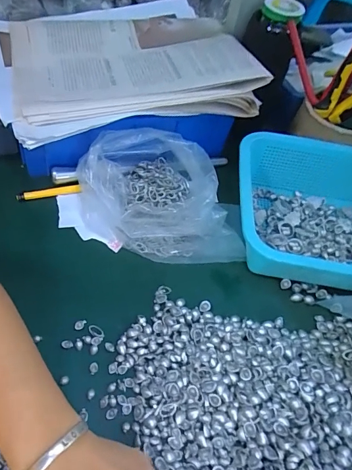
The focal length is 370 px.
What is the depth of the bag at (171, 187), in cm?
43.6
